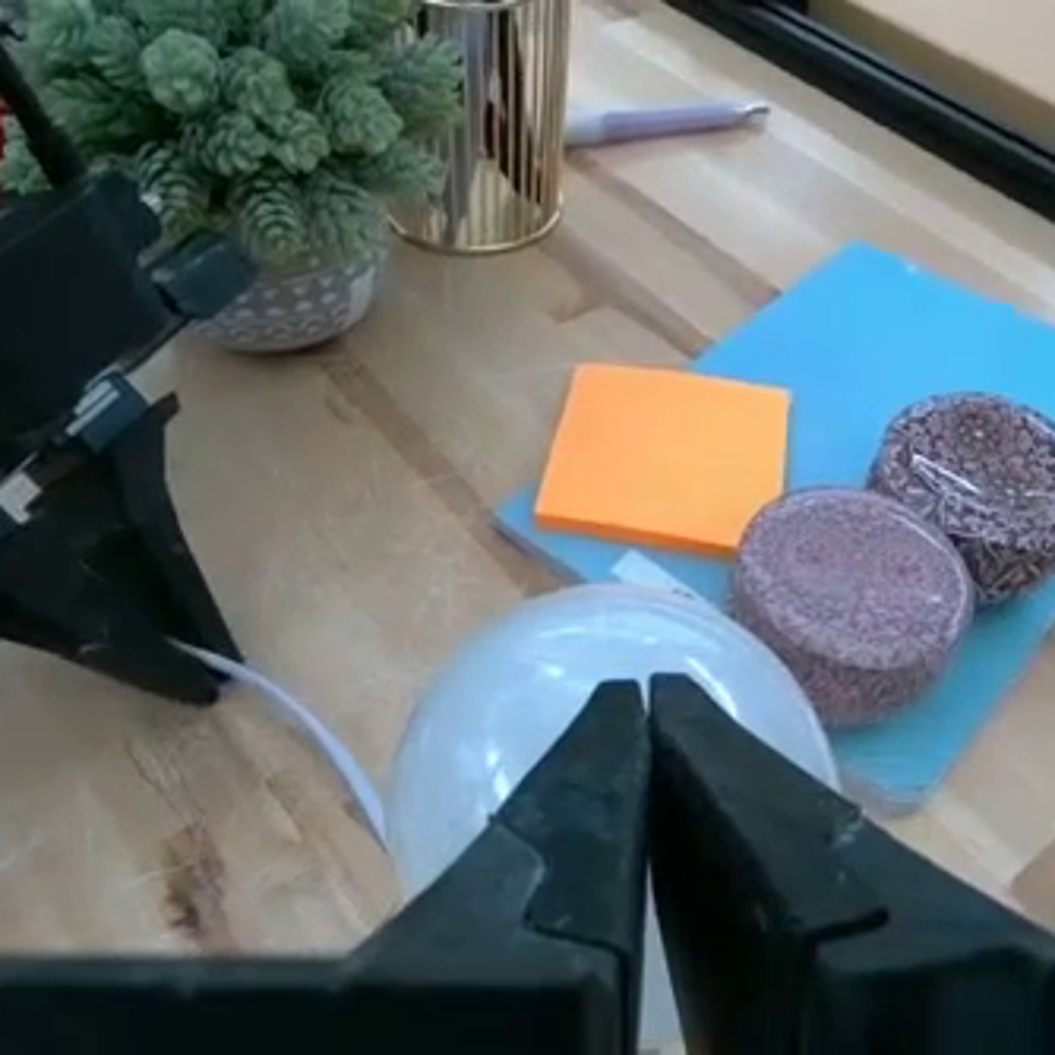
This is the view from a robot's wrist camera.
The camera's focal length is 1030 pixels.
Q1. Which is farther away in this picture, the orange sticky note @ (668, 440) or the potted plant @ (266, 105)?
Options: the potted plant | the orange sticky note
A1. the orange sticky note

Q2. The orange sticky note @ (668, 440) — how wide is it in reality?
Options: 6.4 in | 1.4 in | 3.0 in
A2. 3.0 in

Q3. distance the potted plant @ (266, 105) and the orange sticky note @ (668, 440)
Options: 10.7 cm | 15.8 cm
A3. 15.8 cm

